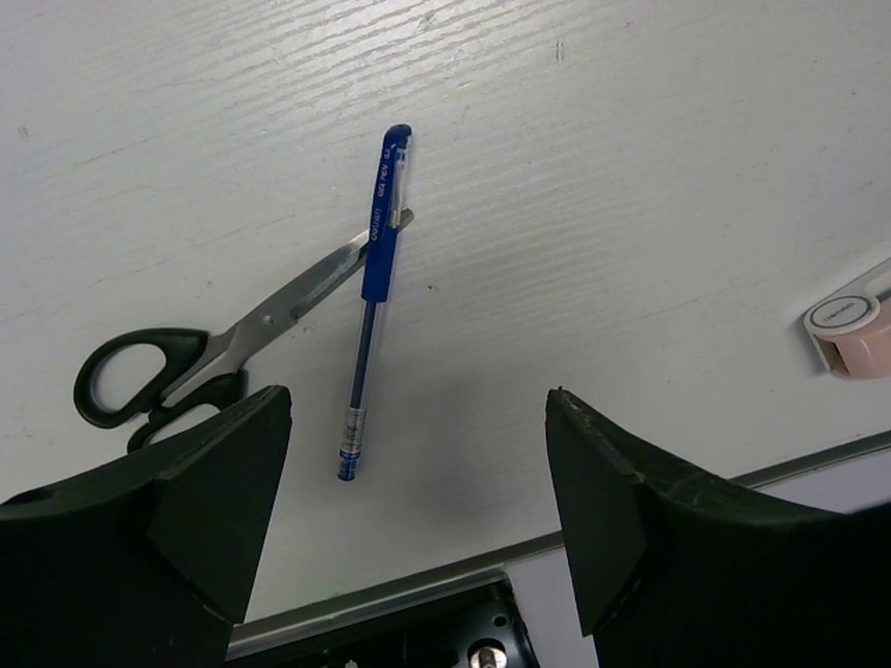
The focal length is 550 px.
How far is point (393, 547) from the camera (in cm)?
26.2
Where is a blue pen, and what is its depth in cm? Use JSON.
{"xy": [391, 170], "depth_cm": 20.0}
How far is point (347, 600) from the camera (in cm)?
27.1
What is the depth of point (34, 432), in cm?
23.5
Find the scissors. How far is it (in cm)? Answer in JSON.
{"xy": [202, 375], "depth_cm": 22.6}
